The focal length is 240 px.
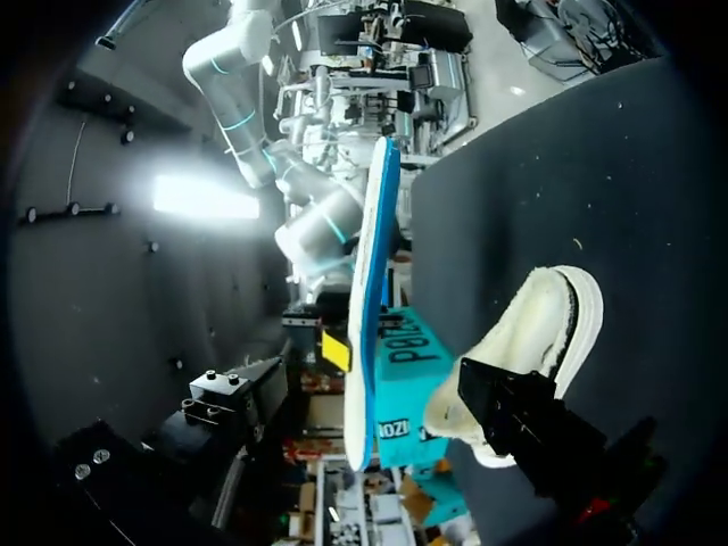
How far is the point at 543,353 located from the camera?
191mm

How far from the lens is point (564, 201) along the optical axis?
16.3 cm

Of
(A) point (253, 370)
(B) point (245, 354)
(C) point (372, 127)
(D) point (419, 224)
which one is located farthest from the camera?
(B) point (245, 354)

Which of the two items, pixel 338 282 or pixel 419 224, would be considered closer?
pixel 338 282

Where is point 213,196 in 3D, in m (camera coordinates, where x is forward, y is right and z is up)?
(1.961, -1.605, 0.850)

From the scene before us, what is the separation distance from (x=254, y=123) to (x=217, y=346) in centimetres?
369.4

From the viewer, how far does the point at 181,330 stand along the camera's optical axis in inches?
89.46

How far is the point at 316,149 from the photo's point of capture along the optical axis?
2.027 m

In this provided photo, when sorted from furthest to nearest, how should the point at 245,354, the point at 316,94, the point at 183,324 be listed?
1. the point at 245,354
2. the point at 183,324
3. the point at 316,94

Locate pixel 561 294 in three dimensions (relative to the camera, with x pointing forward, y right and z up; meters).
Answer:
(0.140, 0.144, -0.011)

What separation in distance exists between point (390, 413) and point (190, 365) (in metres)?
3.268

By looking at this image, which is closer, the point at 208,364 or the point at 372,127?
the point at 208,364

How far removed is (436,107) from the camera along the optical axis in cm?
173.5

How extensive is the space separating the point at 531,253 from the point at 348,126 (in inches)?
149.63

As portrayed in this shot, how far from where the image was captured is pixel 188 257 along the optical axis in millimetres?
2404

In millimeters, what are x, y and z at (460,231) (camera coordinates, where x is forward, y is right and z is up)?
(412, 163, 88)

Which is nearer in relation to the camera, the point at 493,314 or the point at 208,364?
the point at 493,314

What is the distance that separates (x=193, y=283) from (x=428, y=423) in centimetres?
336.7

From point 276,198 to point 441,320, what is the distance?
4.660m

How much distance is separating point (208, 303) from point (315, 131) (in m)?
2.782

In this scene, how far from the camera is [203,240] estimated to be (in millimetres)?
2682

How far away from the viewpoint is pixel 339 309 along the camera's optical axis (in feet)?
0.895

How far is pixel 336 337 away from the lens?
0.188 m
